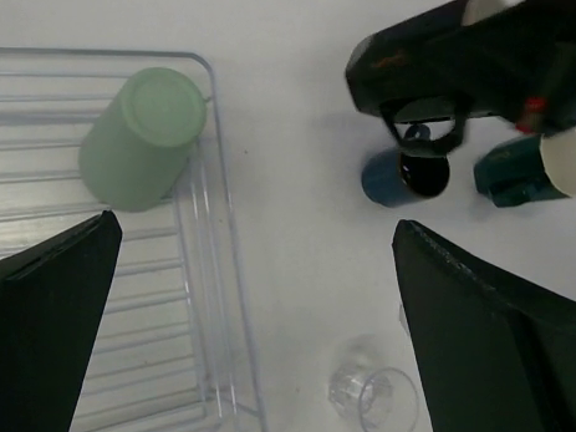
Question: Trading the positions of the mint green tumbler and the navy mug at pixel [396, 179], which of them, the navy mug or the mint green tumbler, moves to the right?
Answer: The mint green tumbler.

Question: Does nudging the navy mug on its left side, as the camera sees it, move it farther or closer, relative to the mint green tumbler?
Answer: Farther.

